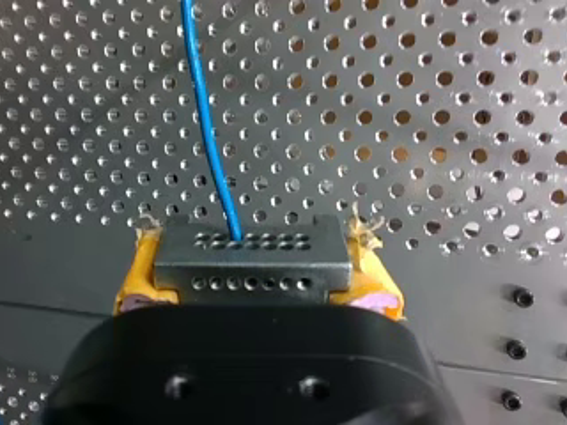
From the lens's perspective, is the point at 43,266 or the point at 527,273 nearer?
the point at 527,273

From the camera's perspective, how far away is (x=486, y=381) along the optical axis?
308mm

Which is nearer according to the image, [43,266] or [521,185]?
[521,185]

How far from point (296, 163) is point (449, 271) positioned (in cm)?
10.5

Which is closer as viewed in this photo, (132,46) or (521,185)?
(521,185)

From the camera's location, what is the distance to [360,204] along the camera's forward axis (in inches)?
12.12

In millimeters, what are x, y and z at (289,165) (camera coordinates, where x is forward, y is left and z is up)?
(314, -4, 28)

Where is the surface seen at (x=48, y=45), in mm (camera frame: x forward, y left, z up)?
(340, 153, 109)

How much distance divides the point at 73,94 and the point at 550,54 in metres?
0.278

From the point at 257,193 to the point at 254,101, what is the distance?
55 millimetres

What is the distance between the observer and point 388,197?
303 mm

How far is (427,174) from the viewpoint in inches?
11.64

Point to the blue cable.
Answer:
(208, 133)

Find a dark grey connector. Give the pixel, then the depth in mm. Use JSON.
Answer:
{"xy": [248, 254], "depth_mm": 115}

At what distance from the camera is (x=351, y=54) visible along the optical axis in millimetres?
294

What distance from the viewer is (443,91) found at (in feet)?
0.938

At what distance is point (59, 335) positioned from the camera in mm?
382

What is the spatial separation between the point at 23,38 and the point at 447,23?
0.866 feet

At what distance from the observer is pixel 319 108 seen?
0.997ft
